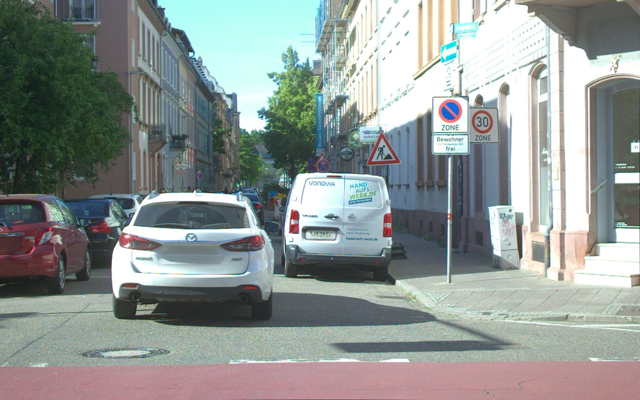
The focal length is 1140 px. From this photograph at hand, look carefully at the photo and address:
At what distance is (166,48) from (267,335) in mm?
59577

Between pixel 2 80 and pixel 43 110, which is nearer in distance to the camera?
pixel 2 80

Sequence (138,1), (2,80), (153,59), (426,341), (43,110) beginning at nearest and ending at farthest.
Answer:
1. (426,341)
2. (2,80)
3. (43,110)
4. (138,1)
5. (153,59)

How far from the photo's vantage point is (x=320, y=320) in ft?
43.8

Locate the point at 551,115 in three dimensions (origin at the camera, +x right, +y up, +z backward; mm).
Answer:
(4085, 1403, -19956)

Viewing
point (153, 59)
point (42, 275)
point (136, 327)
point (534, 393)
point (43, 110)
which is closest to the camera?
point (534, 393)

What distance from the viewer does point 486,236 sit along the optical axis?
2537 cm

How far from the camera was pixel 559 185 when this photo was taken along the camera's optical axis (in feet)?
59.3

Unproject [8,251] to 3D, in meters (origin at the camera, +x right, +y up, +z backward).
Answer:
(-4.48, -0.80, -16.57)

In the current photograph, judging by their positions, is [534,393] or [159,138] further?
[159,138]

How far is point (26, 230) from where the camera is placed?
16635mm

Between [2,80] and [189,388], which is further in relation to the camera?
[2,80]

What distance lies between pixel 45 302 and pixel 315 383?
8.29 m

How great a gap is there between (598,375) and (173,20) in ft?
208

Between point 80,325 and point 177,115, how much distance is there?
66.0 metres

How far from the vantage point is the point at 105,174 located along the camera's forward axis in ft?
156

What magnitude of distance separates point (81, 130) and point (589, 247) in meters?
16.8

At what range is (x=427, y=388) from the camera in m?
8.19

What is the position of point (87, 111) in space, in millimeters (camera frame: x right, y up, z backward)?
(-5883, 2141, -29212)

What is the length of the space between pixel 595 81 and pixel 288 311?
20.3ft

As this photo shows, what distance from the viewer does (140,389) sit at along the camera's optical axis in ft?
26.9

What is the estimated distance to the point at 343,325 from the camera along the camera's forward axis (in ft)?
41.6

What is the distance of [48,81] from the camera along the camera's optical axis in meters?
30.1
